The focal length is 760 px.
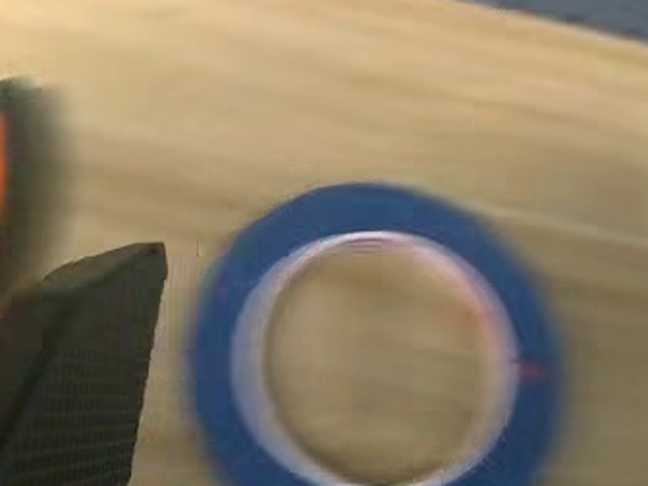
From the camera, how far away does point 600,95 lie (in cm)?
27.9

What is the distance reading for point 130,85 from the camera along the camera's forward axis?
24.7cm

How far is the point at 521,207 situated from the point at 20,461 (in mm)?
202

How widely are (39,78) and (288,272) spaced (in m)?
0.11

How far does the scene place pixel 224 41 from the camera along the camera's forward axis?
264 millimetres

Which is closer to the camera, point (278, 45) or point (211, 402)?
point (211, 402)

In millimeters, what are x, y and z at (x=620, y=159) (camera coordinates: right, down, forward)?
(105, -30, 266)

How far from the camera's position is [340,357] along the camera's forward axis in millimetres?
207

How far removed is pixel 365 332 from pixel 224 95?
95mm

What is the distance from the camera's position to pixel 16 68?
24.3cm

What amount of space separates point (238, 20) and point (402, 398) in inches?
5.80

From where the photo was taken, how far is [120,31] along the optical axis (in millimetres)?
259

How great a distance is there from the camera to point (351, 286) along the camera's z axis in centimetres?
21.9

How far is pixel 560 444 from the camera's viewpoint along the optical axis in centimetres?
19.9

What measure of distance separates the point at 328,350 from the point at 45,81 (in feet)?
0.41

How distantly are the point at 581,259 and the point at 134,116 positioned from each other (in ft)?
0.48

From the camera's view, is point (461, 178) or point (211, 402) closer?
point (211, 402)

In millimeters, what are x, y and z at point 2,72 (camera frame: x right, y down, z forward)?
(-102, -55, 241)

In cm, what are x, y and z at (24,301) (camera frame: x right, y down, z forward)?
(-3.0, 0.6, 7.7)

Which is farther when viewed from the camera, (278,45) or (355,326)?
(278,45)

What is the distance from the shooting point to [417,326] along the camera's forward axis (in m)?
0.21
